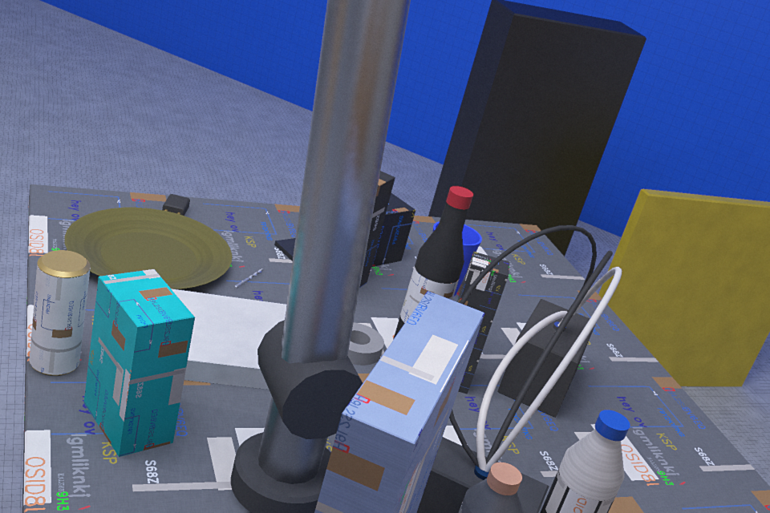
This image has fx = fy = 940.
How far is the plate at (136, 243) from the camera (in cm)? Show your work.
Real span ≈ 22.3 cm
Endpoints: (67, 231), (231, 261)
Apparent span = √((231 - 67)² + (261 - 231)²) = 167 px
Distance from the camera = focal length · real span / apparent span = 940 · 22.3 / 167 = 125.5 cm
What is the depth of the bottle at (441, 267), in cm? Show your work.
Real span ≈ 5.8 cm
Endpoints: (416, 259), (460, 273)
Apparent span = √((460 - 416)² + (273 - 259)²) = 46 px
Distance from the camera = focal length · real span / apparent span = 940 · 5.8 / 46 = 118.5 cm
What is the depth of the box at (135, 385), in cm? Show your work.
Real span ≈ 18.7 cm
Endpoints: (128, 454), (149, 270)
Apparent span = √((149 - 128)² + (454 - 270)²) = 185 px
Distance from the camera = focal length · real span / apparent span = 940 · 18.7 / 185 = 95.0 cm
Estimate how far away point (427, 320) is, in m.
0.751
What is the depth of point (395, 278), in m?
1.417
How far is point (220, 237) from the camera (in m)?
1.357
